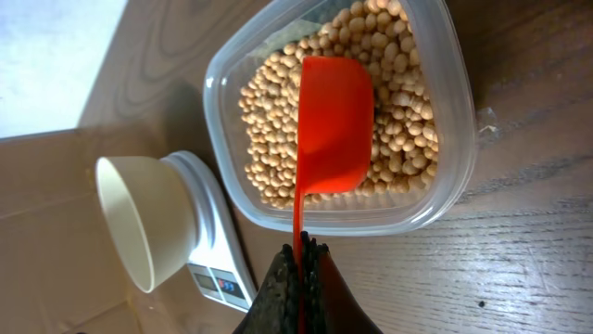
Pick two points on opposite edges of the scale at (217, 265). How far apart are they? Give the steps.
True size ≈ 22.2 cm
Edge pixels: (178, 151), (231, 307)
Size in pixels = √((231 − 178)² + (307 − 151)²) = 165 px
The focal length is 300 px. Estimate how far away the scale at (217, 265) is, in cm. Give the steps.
Distance from the camera = focal length × true size ÷ size in pixels = 300 × 22.2 ÷ 165 = 40.4 cm
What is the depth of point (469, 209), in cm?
17.2
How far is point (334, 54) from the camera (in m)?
0.154
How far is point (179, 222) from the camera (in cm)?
33.0
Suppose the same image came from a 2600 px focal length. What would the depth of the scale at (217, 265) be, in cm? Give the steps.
Distance from the camera = focal length × true size ÷ size in pixels = 2600 × 22.2 ÷ 165 = 349.8 cm
